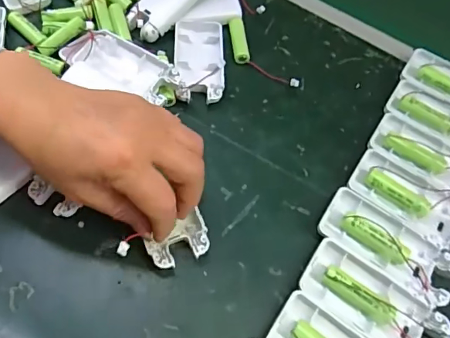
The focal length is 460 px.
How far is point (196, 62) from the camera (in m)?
0.417
